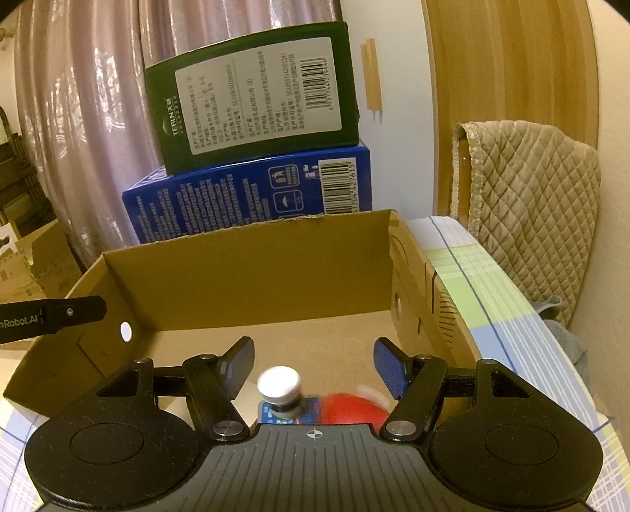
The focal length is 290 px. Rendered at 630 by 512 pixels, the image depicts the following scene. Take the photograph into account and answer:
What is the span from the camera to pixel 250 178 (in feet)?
0.91

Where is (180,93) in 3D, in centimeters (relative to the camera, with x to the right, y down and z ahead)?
(-13.0, -17.4, 22.8)

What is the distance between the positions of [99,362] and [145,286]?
10.8cm

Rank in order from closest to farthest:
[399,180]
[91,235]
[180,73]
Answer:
[180,73] → [399,180] → [91,235]

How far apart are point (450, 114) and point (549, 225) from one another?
31.5cm

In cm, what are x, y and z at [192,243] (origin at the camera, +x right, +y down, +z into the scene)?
(-12.4, -3.0, 28.3)

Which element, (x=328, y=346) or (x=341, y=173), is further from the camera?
(x=328, y=346)

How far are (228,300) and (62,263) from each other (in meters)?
1.05

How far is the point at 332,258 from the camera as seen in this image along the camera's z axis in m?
0.30

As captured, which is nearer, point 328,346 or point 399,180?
point 328,346

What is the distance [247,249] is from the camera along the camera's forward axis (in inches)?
11.36

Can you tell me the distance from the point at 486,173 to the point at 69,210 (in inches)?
75.80

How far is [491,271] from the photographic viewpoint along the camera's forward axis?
1.231ft

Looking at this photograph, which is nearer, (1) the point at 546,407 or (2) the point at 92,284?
(1) the point at 546,407

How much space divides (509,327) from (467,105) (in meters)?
0.38

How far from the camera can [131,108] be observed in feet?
3.40

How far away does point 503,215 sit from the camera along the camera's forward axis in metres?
0.45

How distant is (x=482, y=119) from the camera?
42.3 centimetres

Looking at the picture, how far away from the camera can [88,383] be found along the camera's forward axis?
0.23m

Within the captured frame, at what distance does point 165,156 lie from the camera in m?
0.27

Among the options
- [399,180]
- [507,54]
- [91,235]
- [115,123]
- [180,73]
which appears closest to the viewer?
[180,73]

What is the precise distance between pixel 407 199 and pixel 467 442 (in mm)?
688

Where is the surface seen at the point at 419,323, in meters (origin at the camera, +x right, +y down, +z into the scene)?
(0.081, 0.039, 0.215)
